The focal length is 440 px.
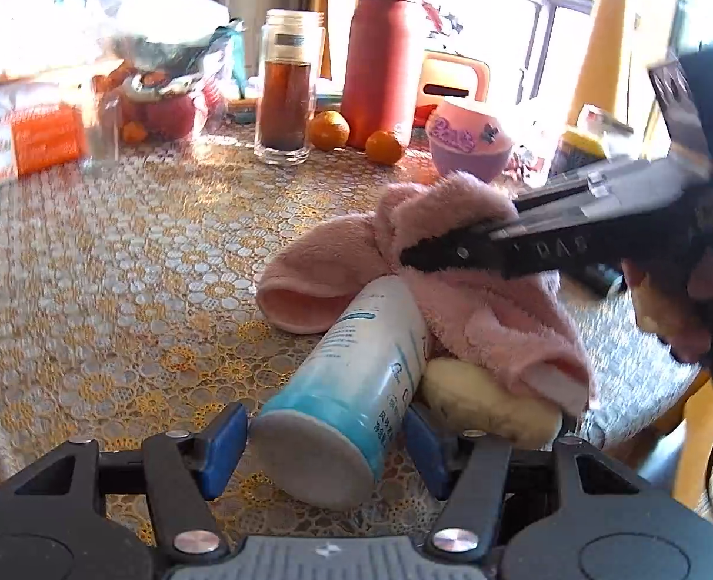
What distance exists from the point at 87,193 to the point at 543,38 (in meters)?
2.920

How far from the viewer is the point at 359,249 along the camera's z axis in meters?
0.234

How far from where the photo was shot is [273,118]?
0.455 m

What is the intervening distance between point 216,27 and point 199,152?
0.169 metres

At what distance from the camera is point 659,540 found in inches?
1.98

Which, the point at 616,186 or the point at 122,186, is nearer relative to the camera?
the point at 616,186

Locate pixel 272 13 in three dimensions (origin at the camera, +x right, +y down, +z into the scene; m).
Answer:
(-0.083, -0.291, 0.391)

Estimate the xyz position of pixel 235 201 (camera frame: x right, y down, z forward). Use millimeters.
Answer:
(-111, -82, 388)

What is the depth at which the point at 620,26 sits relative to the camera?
74.5 centimetres

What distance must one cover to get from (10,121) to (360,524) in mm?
509

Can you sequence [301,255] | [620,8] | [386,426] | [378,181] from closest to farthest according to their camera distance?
[386,426]
[301,255]
[378,181]
[620,8]

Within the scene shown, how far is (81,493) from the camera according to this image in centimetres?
6.2

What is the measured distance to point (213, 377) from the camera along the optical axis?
22.1 cm

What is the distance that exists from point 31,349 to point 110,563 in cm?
22.2

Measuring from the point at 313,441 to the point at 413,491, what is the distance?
0.085m

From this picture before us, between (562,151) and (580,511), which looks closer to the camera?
(580,511)

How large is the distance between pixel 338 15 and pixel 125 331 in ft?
5.064

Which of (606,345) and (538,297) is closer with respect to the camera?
(538,297)

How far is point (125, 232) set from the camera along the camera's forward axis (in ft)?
1.055

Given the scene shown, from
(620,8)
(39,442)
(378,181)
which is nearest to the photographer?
(39,442)

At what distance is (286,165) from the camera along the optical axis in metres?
0.479

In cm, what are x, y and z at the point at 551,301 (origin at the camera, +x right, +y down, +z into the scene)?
(8.9, 0.5, 18.8)

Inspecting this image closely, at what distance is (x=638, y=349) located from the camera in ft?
1.007
